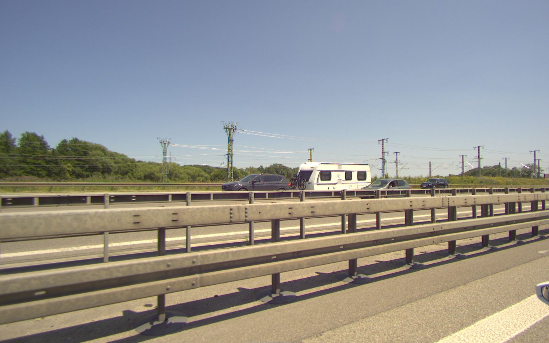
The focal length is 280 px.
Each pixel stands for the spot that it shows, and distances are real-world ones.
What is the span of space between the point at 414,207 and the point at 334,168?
53.4ft

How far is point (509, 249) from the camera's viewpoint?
19.1ft

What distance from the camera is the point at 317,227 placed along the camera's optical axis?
336 inches

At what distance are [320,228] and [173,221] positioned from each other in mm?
6138

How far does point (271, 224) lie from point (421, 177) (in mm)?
56806

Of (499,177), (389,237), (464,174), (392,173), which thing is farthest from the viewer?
(499,177)

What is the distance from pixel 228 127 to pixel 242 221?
166ft

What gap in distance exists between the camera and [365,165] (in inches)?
884

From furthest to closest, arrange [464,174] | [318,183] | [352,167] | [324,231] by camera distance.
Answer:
[464,174]
[352,167]
[318,183]
[324,231]

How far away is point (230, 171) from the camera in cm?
5277

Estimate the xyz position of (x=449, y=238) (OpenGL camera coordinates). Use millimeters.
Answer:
(2921, -1048, -4757)

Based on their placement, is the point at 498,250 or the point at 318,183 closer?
the point at 498,250

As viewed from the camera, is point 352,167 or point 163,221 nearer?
point 163,221

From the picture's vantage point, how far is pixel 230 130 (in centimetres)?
5249

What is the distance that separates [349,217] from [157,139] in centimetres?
7269

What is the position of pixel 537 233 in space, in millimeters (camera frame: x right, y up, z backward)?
(6764, -1490, -7300)

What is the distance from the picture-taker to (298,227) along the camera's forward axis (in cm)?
673

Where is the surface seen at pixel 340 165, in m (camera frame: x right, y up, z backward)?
(4.84, 0.62, -21.16)

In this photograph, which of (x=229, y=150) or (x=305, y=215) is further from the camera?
(x=229, y=150)

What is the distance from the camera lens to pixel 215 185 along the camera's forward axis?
102 ft

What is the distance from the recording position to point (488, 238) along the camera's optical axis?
689 cm

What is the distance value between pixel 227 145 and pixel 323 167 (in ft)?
112

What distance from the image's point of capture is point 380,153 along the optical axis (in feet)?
233
